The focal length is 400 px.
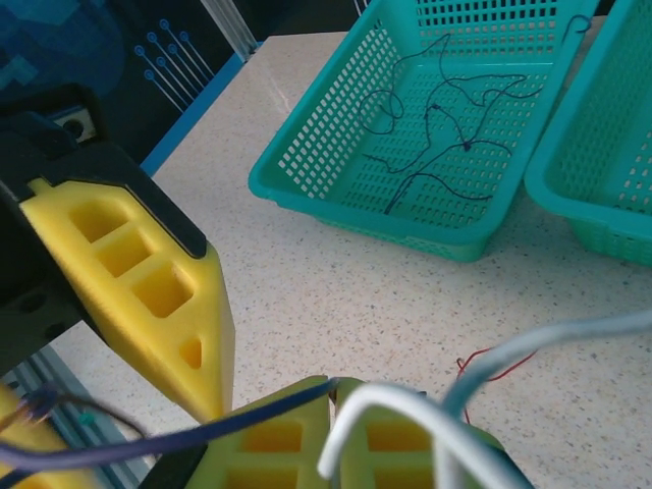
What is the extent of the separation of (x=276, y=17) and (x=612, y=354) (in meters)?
0.785

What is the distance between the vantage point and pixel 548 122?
0.996 feet

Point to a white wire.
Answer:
(381, 397)

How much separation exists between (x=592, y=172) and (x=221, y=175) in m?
0.497

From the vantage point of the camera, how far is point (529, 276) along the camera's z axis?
35.3 cm

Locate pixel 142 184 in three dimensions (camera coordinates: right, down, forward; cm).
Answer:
(-4.4, -1.5, 9.5)

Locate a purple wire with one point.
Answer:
(204, 434)

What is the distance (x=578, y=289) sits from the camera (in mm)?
330

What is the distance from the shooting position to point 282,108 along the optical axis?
0.664 m

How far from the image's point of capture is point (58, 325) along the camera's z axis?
12.9cm

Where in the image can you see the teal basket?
(306, 152)

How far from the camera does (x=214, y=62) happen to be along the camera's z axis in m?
0.847

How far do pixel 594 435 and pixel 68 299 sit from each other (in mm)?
330

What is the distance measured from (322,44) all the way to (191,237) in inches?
28.81

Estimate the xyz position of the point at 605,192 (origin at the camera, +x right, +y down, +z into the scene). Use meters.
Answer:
(0.252, -0.051, 0.358)

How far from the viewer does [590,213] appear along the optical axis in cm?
25.3

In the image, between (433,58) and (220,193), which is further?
(220,193)

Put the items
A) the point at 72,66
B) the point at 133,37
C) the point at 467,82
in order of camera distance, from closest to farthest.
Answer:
the point at 467,82 < the point at 72,66 < the point at 133,37

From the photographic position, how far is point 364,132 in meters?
0.521

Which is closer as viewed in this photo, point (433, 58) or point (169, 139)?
point (433, 58)
